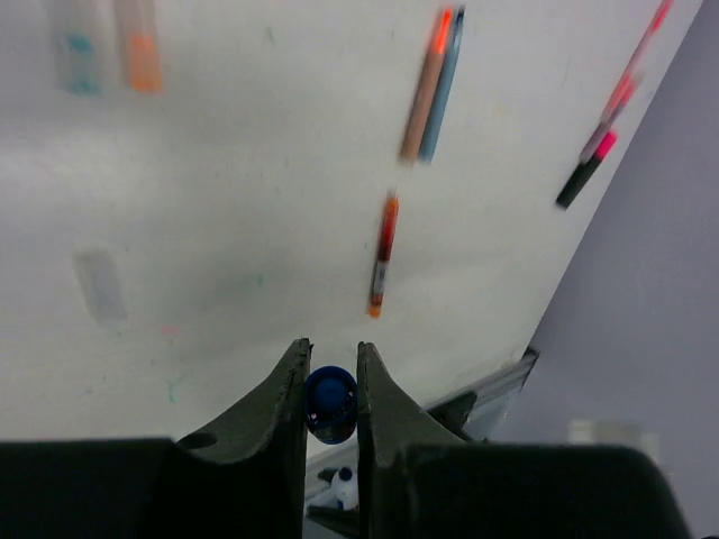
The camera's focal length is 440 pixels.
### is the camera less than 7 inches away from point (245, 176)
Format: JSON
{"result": false}

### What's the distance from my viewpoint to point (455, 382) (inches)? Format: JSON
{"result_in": 24.4}

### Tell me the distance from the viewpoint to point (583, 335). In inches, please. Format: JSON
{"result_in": 29.0}

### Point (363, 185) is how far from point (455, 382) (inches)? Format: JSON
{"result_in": 15.5}

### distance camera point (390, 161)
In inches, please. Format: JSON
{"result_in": 12.8}

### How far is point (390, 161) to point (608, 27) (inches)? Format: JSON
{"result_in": 11.6}

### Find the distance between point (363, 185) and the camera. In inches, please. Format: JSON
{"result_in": 12.5}

